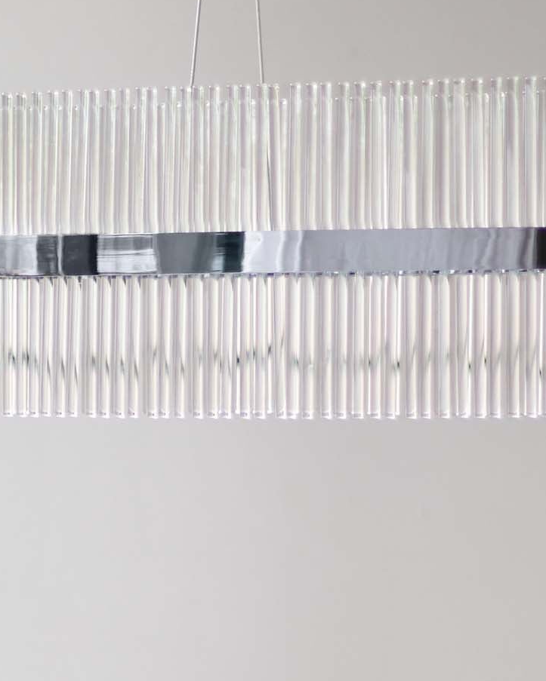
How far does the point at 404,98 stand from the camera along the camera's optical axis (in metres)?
1.71

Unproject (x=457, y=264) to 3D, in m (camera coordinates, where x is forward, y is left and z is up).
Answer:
(1.67, -0.15, 0.06)

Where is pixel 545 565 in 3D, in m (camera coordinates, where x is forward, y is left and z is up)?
(3.43, -0.46, -0.38)

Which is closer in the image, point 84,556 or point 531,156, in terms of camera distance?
point 531,156

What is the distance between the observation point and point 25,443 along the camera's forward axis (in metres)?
3.74

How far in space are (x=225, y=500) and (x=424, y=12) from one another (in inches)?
35.6

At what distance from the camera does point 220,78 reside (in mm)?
3629

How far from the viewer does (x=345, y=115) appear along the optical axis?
1721 mm

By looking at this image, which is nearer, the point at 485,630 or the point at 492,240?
the point at 492,240

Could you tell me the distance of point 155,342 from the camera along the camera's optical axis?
1735mm

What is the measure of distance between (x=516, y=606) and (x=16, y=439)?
0.96 meters

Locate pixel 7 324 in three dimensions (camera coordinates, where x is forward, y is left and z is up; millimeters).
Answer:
(1775, 228, 13)

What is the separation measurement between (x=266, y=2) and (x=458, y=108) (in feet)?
6.49

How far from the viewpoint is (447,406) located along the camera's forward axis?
1669 millimetres

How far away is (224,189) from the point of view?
173cm

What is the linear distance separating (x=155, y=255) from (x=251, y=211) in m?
0.09

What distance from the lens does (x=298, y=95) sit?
1726 millimetres

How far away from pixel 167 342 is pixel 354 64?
1.92 meters

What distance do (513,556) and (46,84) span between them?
3.93 ft

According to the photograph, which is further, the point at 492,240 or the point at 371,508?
the point at 371,508

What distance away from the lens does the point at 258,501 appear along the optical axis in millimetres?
3595
